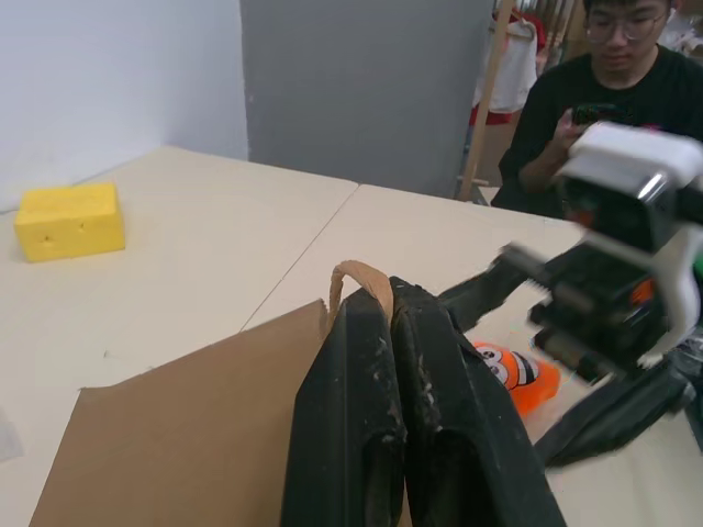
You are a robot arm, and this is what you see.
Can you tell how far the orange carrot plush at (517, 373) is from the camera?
Approx. 32.3 centimeters.
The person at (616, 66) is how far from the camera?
Approx. 89.7 centimeters.
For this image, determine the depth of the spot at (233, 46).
Approx. 92.7 centimeters.
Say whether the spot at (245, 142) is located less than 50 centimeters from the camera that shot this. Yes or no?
No.
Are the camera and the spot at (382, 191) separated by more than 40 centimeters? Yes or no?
Yes.
